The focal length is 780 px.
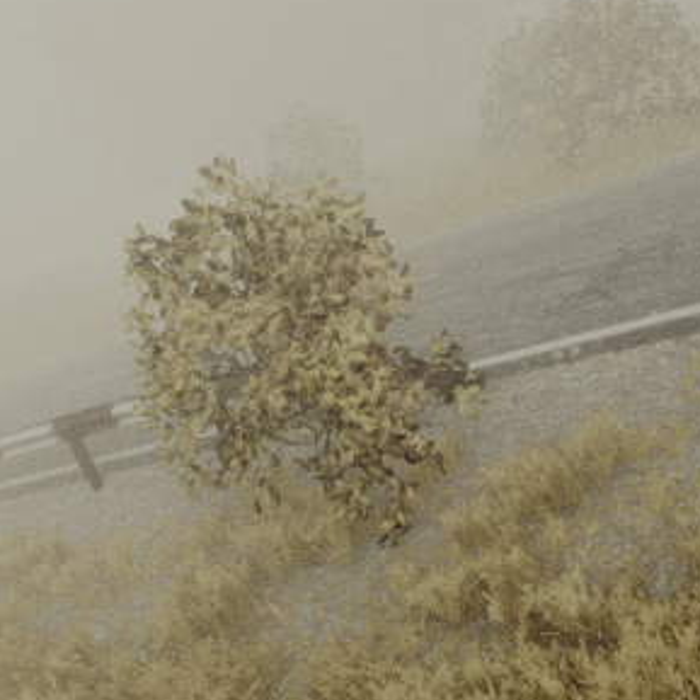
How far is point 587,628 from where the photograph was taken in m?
4.19

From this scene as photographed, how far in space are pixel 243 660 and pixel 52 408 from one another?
31.1 ft

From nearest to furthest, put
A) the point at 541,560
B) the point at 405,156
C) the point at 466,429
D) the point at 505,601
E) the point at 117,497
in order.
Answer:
the point at 505,601 < the point at 541,560 < the point at 466,429 < the point at 117,497 < the point at 405,156

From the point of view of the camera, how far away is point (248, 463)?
5410mm

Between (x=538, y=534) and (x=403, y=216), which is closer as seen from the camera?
(x=538, y=534)

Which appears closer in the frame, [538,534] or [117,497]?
[538,534]

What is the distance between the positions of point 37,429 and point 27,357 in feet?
44.2

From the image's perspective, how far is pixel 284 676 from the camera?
4.90 metres

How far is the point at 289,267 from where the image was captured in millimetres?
5244

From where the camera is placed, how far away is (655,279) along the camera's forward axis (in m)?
7.94

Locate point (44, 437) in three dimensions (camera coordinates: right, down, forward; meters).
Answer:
(-3.73, 1.04, 9.41)

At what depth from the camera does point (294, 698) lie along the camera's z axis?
4485 millimetres

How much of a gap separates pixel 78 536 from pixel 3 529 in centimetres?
172

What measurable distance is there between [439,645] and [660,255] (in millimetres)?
5539

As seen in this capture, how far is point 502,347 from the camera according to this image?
7938 millimetres

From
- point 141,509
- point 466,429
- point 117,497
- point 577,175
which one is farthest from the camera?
point 577,175

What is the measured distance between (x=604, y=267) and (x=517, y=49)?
13.0 m

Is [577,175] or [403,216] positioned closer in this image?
[577,175]

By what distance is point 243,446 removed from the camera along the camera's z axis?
5.18m

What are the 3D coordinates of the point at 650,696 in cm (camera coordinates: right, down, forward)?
(128, 147, 343)

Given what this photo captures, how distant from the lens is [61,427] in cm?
924
